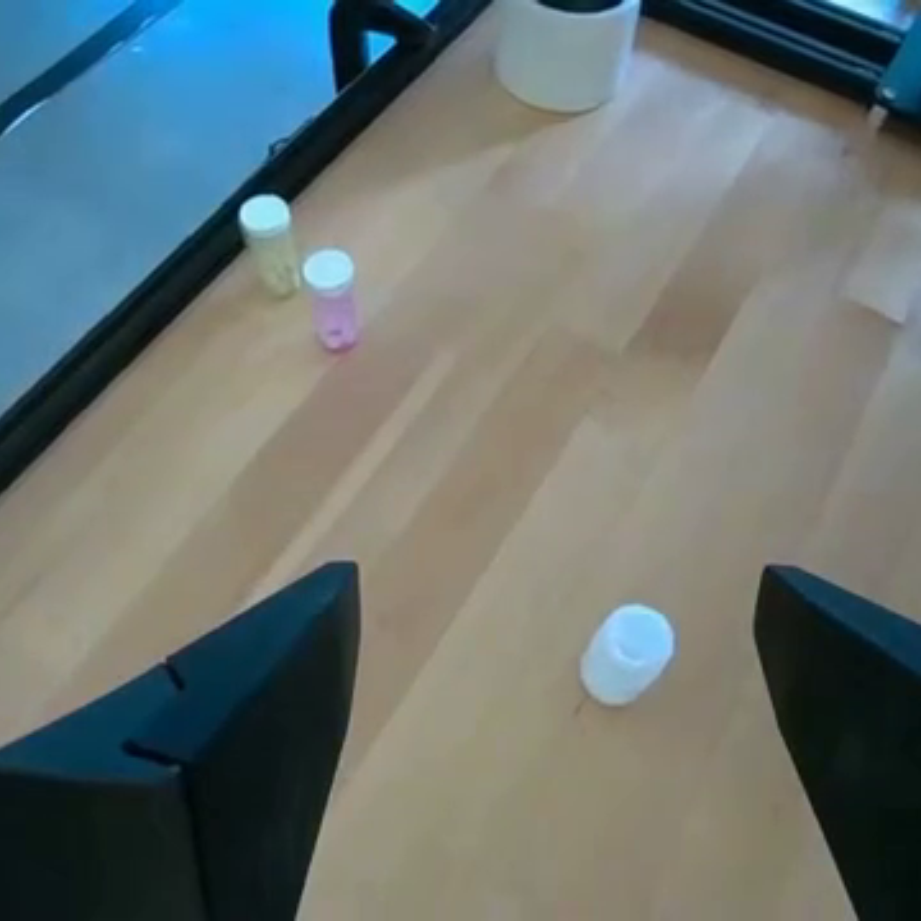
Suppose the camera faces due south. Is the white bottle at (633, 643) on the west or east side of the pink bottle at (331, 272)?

west

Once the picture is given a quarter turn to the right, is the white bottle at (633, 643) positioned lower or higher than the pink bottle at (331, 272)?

lower

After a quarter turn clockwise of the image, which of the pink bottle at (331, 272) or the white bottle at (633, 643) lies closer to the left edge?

the white bottle

